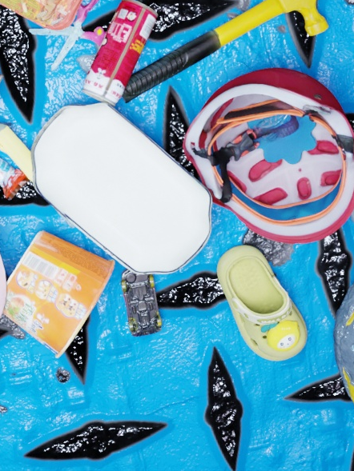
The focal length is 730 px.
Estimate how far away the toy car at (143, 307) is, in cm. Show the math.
Opposite edges: (134, 272), (145, 335)
Real size ~ 9.2 cm
Size in pixels = sqrt((145 - 134)**2 + (335 - 272)**2) = 64 px
Distance from the camera = focal length * real size / size in pixels = 730 * 9.2 / 64 = 104.9 cm
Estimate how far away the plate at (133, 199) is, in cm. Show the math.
Opposite edges: (45, 124), (198, 252)
Real size ~ 26.8 cm
Size in pixels = sqrt((198 - 45)**2 + (252 - 124)**2) = 199 px
Distance from the camera = focal length * real size / size in pixels = 730 * 26.8 / 199 = 98.3 cm
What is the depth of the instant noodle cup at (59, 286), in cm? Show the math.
Opposite edges: (79, 246), (28, 334)
Real size ~ 13.6 cm
Size in pixels = sqrt((79 - 28)**2 + (334 - 246)**2) = 102 px
Distance from the camera = focal length * real size / size in pixels = 730 * 13.6 / 102 = 97.3 cm
